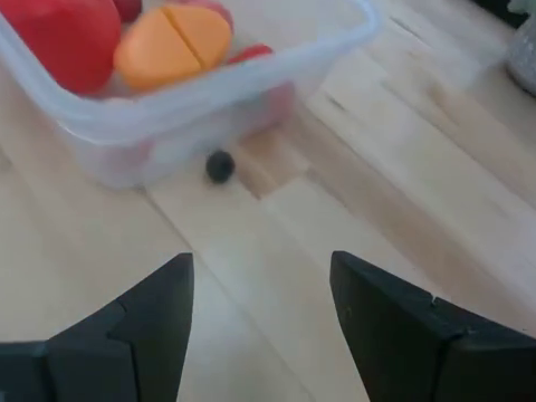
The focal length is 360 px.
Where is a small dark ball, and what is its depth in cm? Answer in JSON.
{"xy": [221, 163], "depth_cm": 18.6}
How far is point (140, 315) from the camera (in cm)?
6.6
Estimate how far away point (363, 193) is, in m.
0.21
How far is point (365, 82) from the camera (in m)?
0.27
